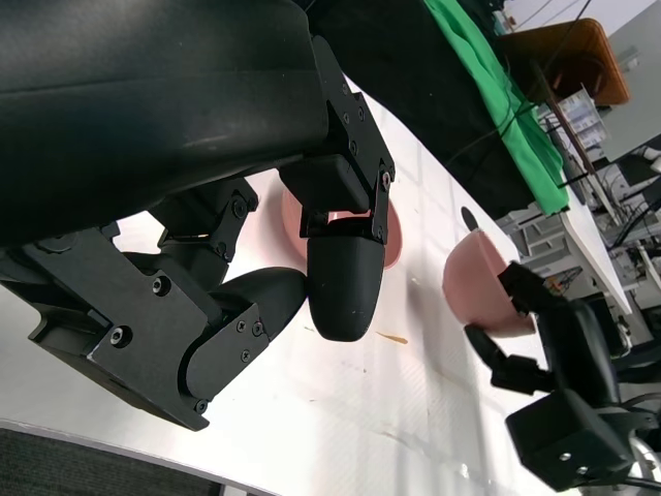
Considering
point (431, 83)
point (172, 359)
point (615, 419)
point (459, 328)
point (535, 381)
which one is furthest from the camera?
point (431, 83)

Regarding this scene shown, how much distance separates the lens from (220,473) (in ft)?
0.734

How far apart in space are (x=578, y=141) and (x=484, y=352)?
84.4 cm

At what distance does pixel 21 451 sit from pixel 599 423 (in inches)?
31.77

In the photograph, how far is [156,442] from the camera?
0.207 meters

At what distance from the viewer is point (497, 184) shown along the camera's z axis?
1.028m

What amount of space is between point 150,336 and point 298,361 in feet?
0.719

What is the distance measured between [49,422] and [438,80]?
82.4 centimetres

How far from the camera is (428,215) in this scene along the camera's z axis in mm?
571

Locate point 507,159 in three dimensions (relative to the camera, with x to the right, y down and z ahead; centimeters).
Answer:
(40.6, -21.0, 96.6)

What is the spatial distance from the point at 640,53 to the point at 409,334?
4.990 feet

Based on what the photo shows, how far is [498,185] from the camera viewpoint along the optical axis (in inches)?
40.60

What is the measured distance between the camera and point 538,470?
0.798 feet

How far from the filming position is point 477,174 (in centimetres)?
100.2

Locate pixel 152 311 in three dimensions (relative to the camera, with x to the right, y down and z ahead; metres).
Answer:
(-0.039, 0.013, 0.086)

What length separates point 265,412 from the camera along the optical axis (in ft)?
0.850

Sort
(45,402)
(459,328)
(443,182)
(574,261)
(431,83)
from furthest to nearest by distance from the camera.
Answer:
(574,261) > (431,83) > (443,182) > (459,328) > (45,402)

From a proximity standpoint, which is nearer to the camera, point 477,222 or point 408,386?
point 408,386

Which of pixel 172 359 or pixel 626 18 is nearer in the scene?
pixel 172 359

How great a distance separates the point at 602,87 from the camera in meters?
0.989

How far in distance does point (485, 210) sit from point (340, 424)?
3.034 feet

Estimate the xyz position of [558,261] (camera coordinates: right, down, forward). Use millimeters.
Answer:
(752, 47, 1378)

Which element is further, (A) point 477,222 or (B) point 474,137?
(B) point 474,137
